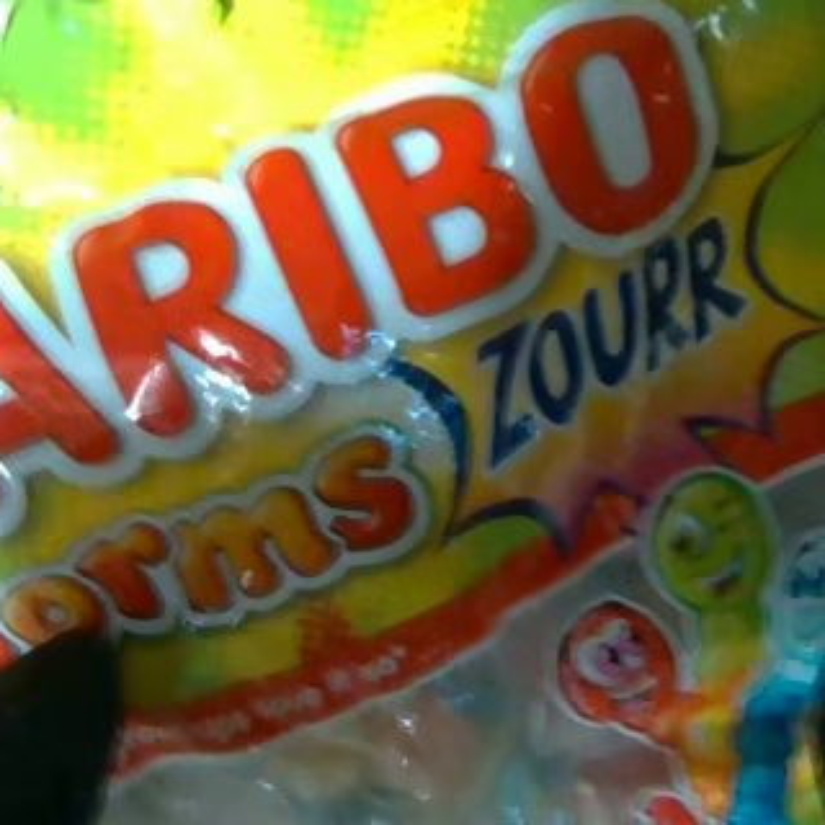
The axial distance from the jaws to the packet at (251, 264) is 1.0 cm.
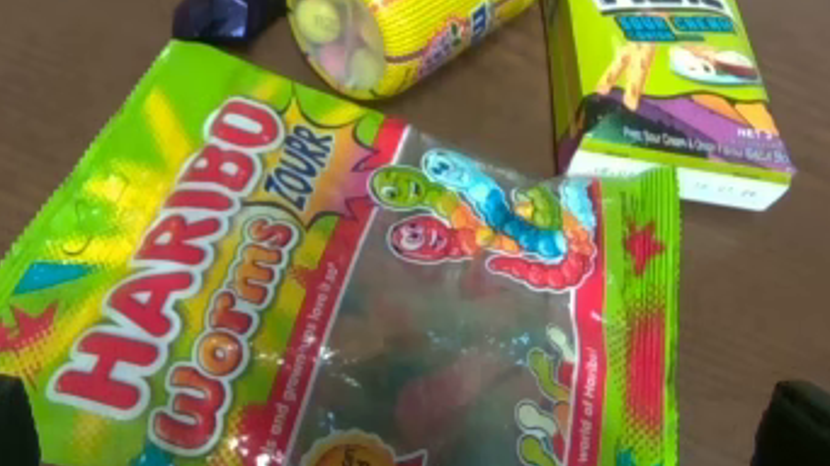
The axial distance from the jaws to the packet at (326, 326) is 9.5 cm.
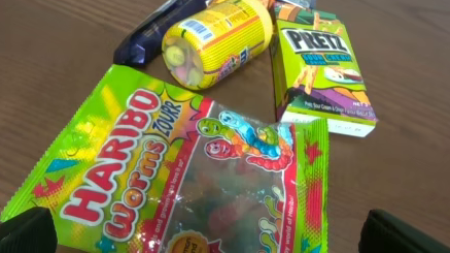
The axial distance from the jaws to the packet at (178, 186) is 9.5 cm.
